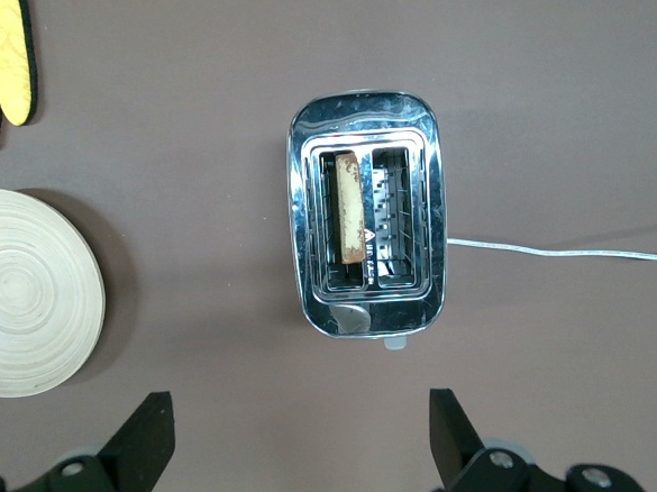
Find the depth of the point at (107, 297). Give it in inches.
25.6 in
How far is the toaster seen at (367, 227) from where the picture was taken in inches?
17.1 in
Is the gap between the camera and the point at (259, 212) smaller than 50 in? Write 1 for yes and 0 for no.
1
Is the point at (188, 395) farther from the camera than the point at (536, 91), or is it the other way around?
the point at (188, 395)
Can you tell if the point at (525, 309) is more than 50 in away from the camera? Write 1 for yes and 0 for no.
0
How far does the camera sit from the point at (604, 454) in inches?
25.2 in
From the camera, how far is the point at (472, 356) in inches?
24.8 in
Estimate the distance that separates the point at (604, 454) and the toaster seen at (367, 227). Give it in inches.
21.0 in
